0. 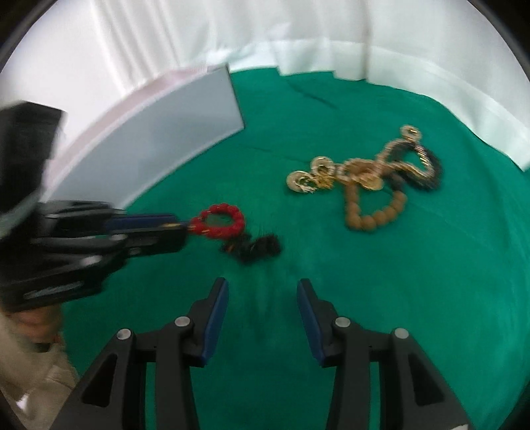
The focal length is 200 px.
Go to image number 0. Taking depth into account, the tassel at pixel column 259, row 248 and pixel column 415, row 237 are 12.7 cm apart.
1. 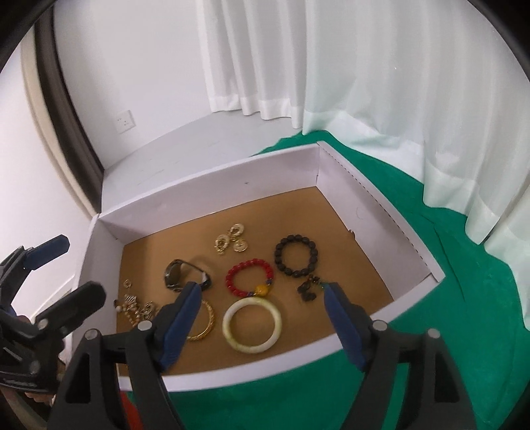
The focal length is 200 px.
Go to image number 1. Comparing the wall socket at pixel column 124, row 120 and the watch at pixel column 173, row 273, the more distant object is the wall socket.
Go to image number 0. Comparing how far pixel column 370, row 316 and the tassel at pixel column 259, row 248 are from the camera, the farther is the tassel at pixel column 259, row 248.
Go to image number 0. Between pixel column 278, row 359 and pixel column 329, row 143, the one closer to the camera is pixel column 278, row 359.
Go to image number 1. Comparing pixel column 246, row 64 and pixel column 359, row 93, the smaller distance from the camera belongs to pixel column 359, row 93.
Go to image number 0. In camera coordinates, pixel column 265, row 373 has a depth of 10.3 cm.
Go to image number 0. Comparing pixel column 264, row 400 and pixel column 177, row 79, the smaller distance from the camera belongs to pixel column 264, row 400.
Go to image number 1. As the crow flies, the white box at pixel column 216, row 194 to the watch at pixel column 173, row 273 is 16.0 cm.
